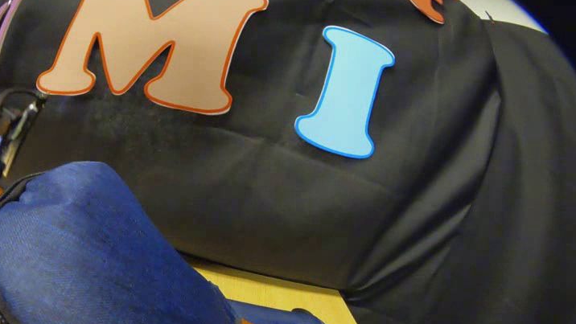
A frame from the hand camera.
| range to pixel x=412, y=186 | 0.536m. |
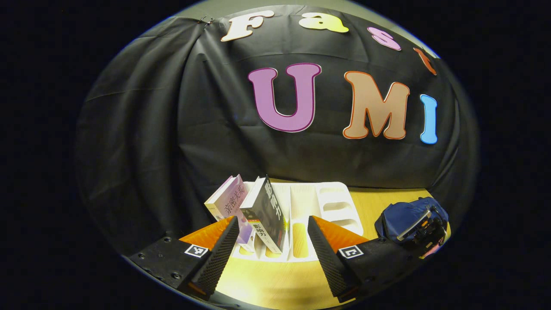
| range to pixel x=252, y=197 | 0.283m. |
